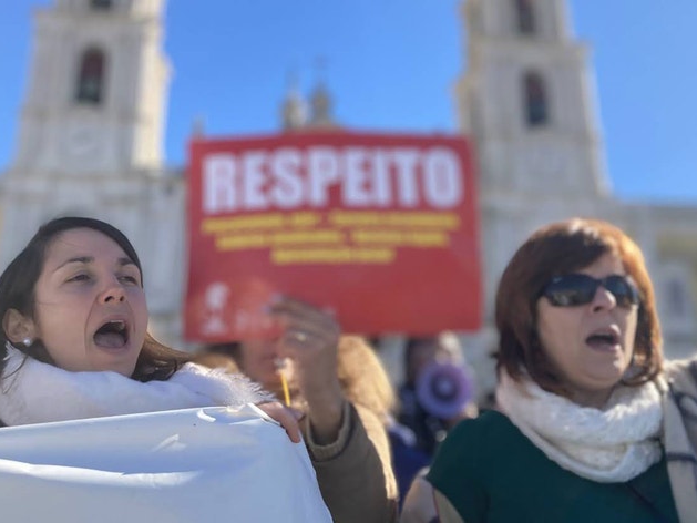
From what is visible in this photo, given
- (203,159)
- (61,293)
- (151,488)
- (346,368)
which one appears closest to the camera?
(151,488)

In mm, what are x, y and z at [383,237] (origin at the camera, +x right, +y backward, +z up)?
(393, -7959, 265)

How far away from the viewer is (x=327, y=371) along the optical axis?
5.81 feet

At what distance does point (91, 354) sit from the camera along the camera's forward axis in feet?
4.94

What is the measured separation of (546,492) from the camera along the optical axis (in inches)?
69.3

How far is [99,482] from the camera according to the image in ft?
4.06

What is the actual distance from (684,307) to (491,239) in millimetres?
6229

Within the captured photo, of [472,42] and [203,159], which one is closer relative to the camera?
[203,159]

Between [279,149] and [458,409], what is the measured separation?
203 inches

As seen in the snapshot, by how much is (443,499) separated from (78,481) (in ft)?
3.19

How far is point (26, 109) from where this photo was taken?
18836mm

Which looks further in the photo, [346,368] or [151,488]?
[346,368]

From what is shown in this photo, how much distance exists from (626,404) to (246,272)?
19.2 feet

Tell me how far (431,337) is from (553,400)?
2.68 meters

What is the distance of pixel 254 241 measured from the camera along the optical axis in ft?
24.9

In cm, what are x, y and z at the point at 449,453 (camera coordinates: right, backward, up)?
(27, -193, -52)

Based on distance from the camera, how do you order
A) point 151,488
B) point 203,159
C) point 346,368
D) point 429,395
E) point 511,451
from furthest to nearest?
point 203,159
point 429,395
point 346,368
point 511,451
point 151,488

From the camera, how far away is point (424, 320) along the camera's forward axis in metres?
7.43

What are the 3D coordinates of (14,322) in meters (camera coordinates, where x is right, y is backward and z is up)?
(-0.75, -1.59, -0.14)

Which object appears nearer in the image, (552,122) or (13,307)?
(13,307)

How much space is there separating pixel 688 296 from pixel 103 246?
21.9 m

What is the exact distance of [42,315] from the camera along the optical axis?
1544 millimetres

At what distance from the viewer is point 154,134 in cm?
2312
